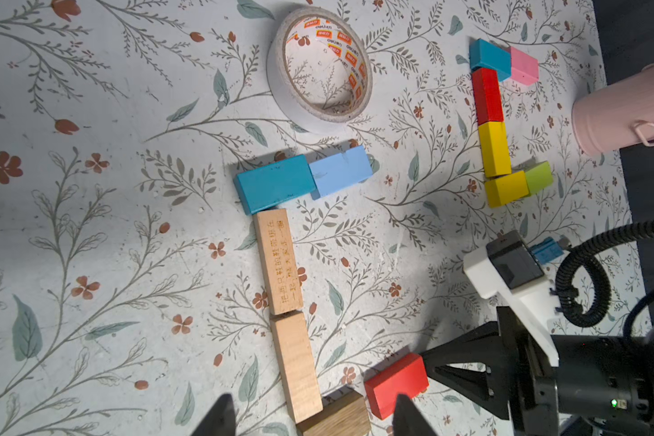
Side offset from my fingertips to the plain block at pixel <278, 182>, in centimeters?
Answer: left: 2.6 cm
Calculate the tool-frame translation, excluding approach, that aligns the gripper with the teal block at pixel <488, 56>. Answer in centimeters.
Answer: right: 21.2 cm; up: 10.7 cm
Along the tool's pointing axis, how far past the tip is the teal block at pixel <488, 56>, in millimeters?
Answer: ~354 mm
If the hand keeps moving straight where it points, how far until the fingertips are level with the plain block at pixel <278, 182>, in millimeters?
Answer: ~166 mm
